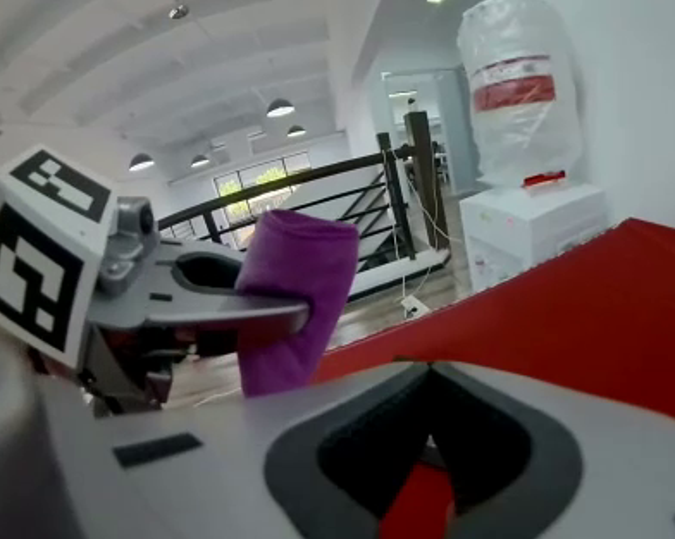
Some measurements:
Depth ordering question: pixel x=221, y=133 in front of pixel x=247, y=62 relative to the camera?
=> no
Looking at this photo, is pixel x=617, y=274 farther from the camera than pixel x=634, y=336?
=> yes
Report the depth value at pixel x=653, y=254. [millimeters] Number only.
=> 245
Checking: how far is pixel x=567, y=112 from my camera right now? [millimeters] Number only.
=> 338
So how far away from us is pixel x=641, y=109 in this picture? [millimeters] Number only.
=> 233
